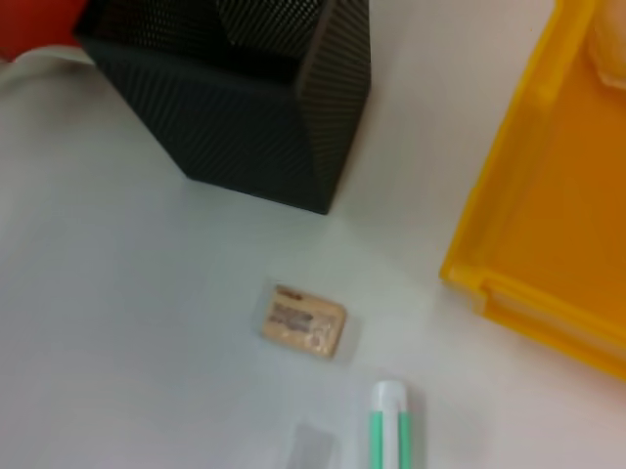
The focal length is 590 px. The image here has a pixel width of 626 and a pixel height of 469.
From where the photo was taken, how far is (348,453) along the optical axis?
9.34 inches

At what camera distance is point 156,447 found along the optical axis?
0.246 metres

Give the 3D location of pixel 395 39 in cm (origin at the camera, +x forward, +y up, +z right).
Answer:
(29.3, 9.7, 3.7)

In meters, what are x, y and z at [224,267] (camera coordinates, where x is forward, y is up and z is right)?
(0.266, -0.014, -0.043)

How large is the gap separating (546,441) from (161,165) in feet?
0.677

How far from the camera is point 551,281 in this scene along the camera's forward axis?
0.809 feet

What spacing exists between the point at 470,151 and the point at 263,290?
0.371ft

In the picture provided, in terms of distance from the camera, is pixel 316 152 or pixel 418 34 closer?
pixel 316 152

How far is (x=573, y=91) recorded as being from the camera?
0.272 metres

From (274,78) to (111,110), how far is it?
0.274 ft

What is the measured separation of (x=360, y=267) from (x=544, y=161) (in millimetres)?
94

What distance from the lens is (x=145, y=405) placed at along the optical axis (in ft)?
0.824

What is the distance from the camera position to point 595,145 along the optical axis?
0.263 meters

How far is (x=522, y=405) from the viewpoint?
237mm

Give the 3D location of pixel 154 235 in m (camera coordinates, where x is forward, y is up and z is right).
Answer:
(0.275, 0.000, -0.077)

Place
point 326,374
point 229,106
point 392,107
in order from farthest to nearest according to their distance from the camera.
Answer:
point 392,107
point 326,374
point 229,106

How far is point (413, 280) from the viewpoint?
0.839 feet

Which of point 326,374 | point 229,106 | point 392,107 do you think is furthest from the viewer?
point 392,107

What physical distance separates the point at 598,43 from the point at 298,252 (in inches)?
6.31

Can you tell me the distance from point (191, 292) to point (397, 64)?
0.480 feet

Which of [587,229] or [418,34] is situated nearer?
[587,229]

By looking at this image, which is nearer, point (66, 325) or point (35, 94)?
point (66, 325)

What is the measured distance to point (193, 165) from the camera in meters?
0.261
